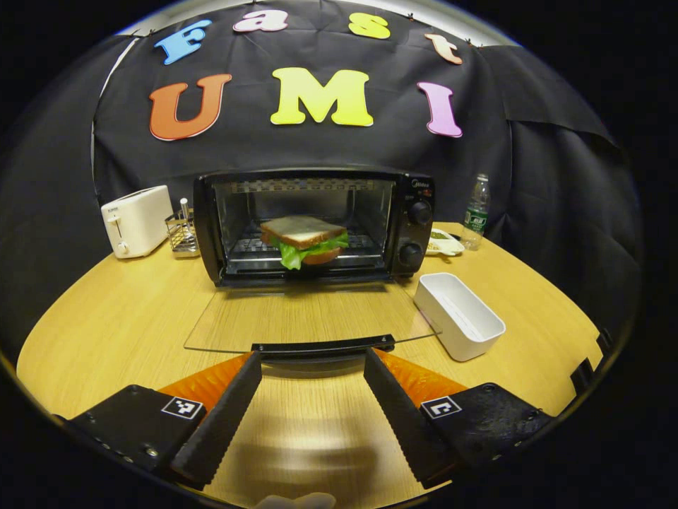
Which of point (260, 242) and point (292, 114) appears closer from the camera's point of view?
point (260, 242)

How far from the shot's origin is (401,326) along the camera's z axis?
0.28 metres

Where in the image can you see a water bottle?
(476, 211)

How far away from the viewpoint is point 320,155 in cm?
66.7

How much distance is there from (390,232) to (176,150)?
735mm

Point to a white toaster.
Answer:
(136, 220)

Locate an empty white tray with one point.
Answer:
[458,316]

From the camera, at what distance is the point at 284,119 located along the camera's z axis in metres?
0.59

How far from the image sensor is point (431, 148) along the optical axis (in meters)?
0.72

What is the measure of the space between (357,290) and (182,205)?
1.202ft

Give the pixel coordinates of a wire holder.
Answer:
[182,233]

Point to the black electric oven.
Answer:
(410, 212)

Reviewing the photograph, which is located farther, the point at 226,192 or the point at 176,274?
the point at 176,274

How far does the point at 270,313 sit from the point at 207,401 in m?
0.23

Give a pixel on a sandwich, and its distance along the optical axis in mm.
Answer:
(302, 239), 308 mm

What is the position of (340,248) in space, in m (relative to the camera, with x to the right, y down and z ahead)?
(0.003, -0.010, 0.344)

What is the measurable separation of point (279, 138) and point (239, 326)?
641mm

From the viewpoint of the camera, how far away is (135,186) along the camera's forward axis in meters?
0.53

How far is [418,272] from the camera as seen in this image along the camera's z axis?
0.42 metres

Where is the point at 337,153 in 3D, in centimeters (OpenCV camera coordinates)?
(0.1, -37.8, 67.5)

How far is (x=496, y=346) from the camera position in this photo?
0.761ft

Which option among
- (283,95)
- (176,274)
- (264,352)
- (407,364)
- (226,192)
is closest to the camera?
(407,364)

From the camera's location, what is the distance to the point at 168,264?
15.33 inches
